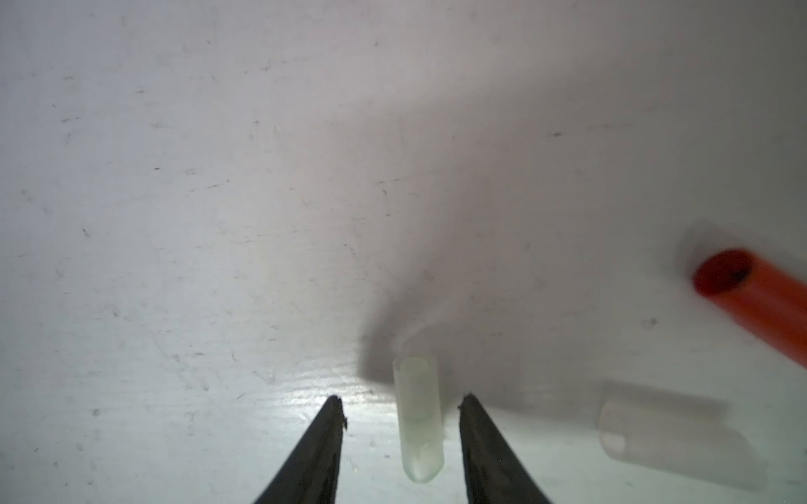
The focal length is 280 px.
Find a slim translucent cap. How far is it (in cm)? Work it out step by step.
Location: (418, 415)
Opposite edges: (398, 420), (441, 416)
Apparent size = √((441 − 398)² + (420 − 416)²) = 43 px
Real size ≈ 1.5 cm
Depth = focal length × real size ÷ apparent size = 280 × 1.5 ÷ 43 = 9.8 cm
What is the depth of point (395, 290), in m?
0.10
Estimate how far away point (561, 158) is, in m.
0.09
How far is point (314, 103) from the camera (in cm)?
9.6
